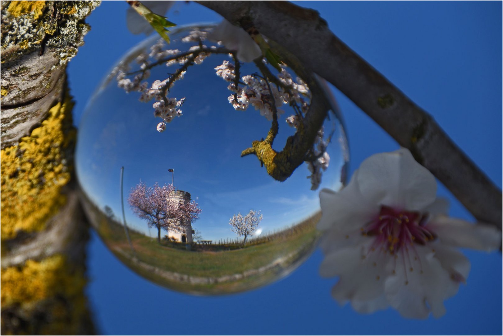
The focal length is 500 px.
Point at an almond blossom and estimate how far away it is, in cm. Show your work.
Position in the image: (396, 239)
Opposite edges: (345, 187), (454, 295)
Span in pixels = sqrt((454 - 345)^2 + (295 - 187)^2) = 153 px
True span: about 3.5 cm
Distance = focal length * true span / span in pixels = 500 * 3.5 / 153 = 11.4 cm
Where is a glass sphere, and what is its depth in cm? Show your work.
Position in the image: (207, 166)
Opposite edges: (86, 108), (317, 221)
Span in pixels = sqrt((317 - 86)^2 + (221 - 108)^2) = 257 px
True span: about 6.8 cm
Distance = focal length * true span / span in pixels = 500 * 6.8 / 257 = 13.2 cm
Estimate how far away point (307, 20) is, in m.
0.116
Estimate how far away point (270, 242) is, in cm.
13.4
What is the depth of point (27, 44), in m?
0.161
